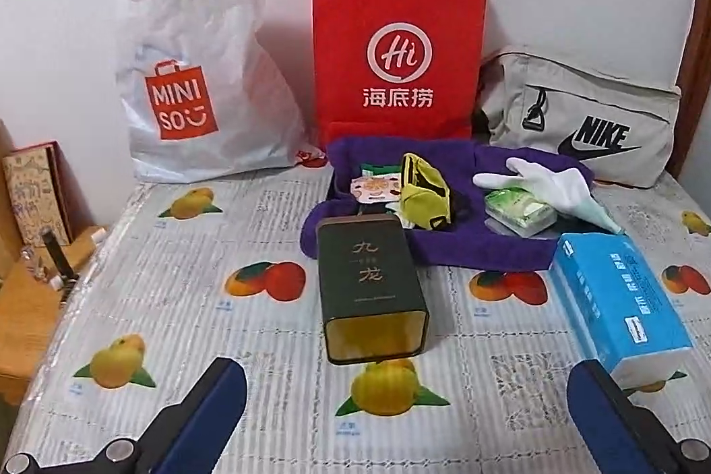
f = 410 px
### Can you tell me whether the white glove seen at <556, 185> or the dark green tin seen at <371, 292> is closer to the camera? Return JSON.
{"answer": "dark green tin"}

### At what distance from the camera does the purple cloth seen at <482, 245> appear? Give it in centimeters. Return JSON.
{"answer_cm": 41.8}

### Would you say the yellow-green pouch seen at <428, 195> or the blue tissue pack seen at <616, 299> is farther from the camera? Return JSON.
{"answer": "yellow-green pouch"}

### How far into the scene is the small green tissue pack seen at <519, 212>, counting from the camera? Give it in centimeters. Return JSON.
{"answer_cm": 45.6}

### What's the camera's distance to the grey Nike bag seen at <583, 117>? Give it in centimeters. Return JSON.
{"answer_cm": 55.3}

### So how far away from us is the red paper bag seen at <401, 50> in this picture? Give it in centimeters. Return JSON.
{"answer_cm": 50.5}

